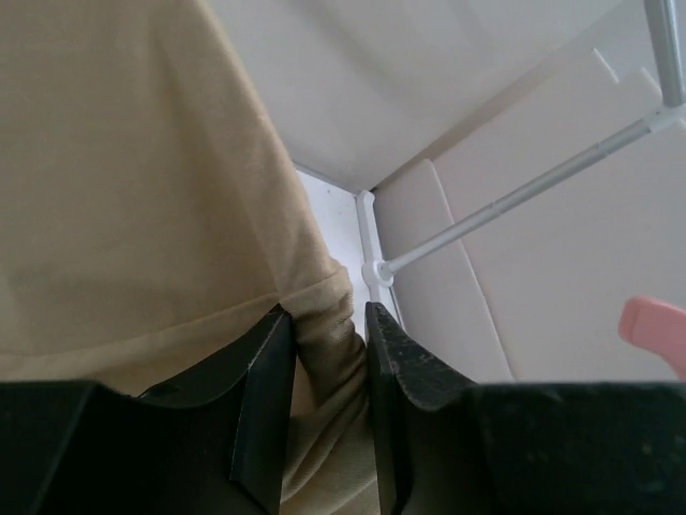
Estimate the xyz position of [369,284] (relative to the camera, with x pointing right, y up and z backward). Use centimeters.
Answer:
(4.1, -3.7, -74.1)

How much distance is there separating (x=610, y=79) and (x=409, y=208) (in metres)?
0.398

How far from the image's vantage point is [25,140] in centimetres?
17.8

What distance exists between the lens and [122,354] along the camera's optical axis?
175 mm

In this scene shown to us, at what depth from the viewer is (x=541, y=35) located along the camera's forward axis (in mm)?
659

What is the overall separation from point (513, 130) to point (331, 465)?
29.83 inches

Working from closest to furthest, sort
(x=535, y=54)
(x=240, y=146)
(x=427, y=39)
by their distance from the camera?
1. (x=240, y=146)
2. (x=427, y=39)
3. (x=535, y=54)

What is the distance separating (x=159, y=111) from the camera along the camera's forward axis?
0.171 m

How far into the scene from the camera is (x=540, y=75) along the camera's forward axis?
0.730m

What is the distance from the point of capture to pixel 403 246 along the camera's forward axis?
0.864 metres

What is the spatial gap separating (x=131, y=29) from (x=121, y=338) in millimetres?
127

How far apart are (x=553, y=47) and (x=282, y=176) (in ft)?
2.439

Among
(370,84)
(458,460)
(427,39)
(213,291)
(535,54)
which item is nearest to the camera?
(458,460)

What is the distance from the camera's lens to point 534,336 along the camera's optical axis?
2.244ft

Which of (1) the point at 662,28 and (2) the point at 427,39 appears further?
(2) the point at 427,39

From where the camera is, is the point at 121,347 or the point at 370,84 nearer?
the point at 121,347

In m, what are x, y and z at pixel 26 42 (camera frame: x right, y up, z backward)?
(-0.134, 0.092, -0.174)

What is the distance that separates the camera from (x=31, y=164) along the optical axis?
0.179 metres

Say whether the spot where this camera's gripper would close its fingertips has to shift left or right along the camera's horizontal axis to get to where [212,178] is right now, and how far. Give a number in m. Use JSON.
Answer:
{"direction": "left", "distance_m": 0.048}

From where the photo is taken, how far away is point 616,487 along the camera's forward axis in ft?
0.094

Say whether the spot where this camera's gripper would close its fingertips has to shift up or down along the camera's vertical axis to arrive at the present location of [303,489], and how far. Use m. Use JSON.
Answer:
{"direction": "down", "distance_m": 0.057}

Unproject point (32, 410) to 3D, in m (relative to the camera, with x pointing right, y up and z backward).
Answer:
(-0.024, -0.011, -0.032)

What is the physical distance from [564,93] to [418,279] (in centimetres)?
41.3

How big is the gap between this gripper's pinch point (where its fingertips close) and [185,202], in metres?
0.079

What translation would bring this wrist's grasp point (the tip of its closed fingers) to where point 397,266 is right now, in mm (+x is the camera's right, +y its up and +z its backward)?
(95, 11, -580)

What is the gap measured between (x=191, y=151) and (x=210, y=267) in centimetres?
4.8
